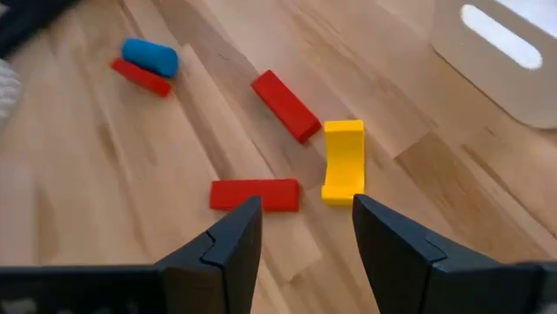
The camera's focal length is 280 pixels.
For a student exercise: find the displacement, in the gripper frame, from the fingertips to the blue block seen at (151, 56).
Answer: Left by 15.4 cm; up by 5.2 cm; forward by 22.7 cm.
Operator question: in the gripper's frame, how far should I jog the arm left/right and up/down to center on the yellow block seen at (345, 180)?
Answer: Right by 3.5 cm; down by 3.3 cm.
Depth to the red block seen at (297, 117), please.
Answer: About 24.5 cm.
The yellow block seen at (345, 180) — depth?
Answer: About 21.0 cm.
